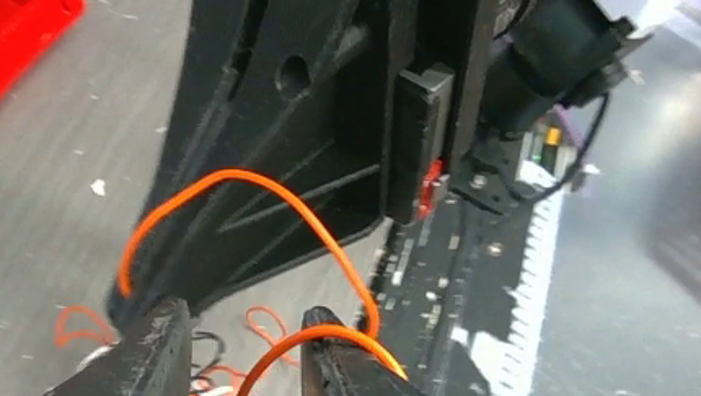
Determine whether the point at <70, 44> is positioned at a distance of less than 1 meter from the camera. Yes
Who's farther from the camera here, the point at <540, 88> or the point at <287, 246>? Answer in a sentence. Between the point at <540, 88> and the point at <287, 246>, the greater distance from the camera belongs to the point at <540, 88>.
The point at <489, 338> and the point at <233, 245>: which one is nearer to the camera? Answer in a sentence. Measured from the camera, the closer of the point at <489, 338> and the point at <233, 245> is the point at <233, 245>.
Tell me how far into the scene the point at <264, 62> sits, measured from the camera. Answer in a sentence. In camera coordinates, the point at <264, 62> has a depth of 0.159 meters.
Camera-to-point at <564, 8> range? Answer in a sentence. The distance between the lens and the point at <564, 8> is 0.504 meters.
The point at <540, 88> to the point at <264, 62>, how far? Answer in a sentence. The distance from the point at <540, 88> to the point at <264, 62> is 0.430 meters.
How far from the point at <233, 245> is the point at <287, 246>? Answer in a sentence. The distance from the point at <287, 246> to the point at <233, 245> is 0.021 meters.
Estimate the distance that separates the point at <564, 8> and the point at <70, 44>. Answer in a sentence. A straight line from the point at <564, 8> to the point at <70, 44> would be 0.338 meters long.
